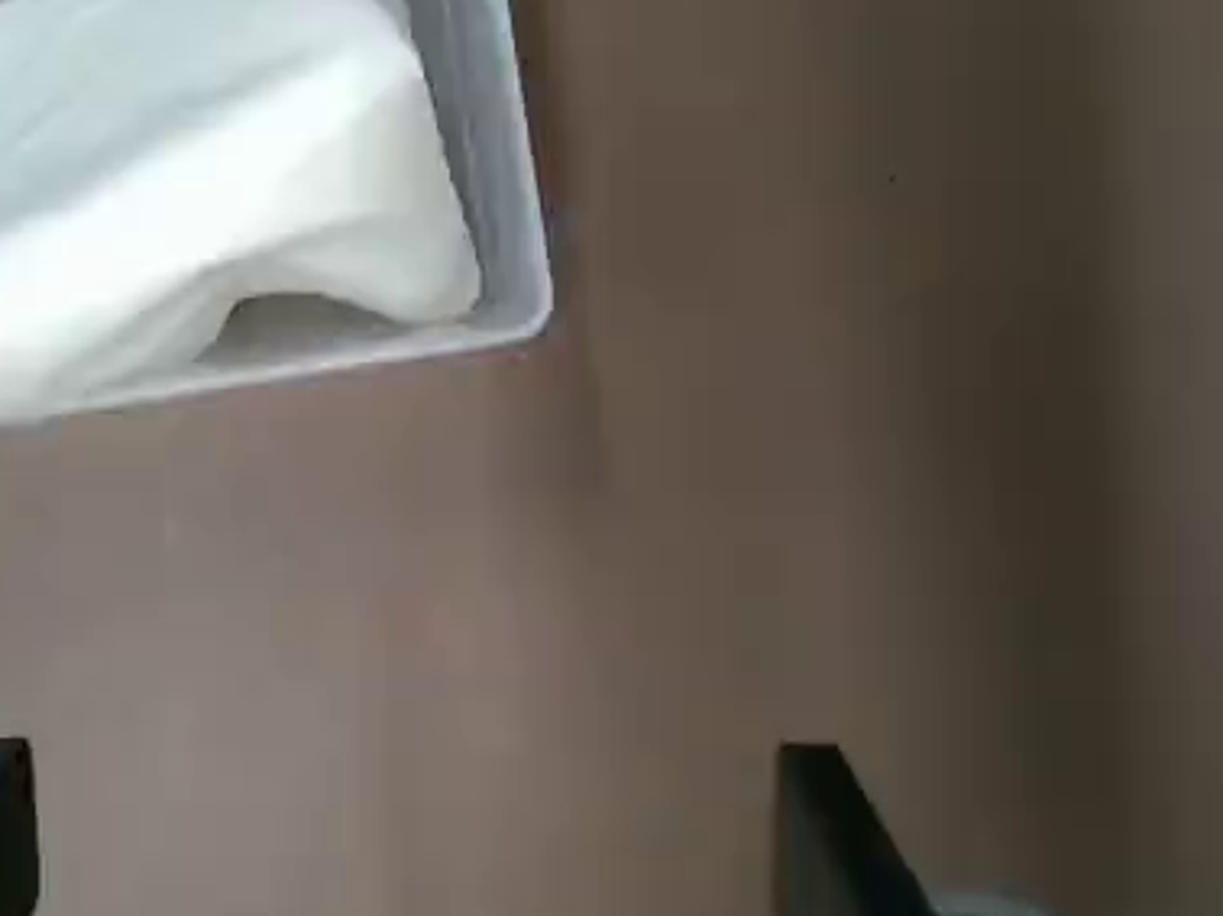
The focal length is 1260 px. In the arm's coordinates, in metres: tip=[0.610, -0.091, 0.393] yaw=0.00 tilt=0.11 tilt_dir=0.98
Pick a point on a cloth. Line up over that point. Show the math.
Cloth: at (17, 215)
Going straight down, the gripper lands at: (424, 437)
Offset right in the image ≈ -0.128 m
Offset up in the image ≈ 0.087 m
Image right, in the arm's axes = (cos(yaw), sin(yaw)) = (cos(0.00), sin(0.00)) = (1.000, 0.000)
Image up, in the arm's axes = (-sin(yaw), cos(yaw)) = (0.000, 1.000)
Move = offset right × image right + offset up × image up = -0.128 × (1.000, 0.000) + 0.087 × (0.000, 1.000) = (-0.128, 0.087) m
Goal = tip + move = (0.610, -0.091) + (-0.128, 0.087) = (0.482, -0.004) m
Distance to move = √((-0.128)² + 0.087²) = 0.155 m
Lined up to begin with (within 0.02 m)? 0.155 ≥ 0.02, so no
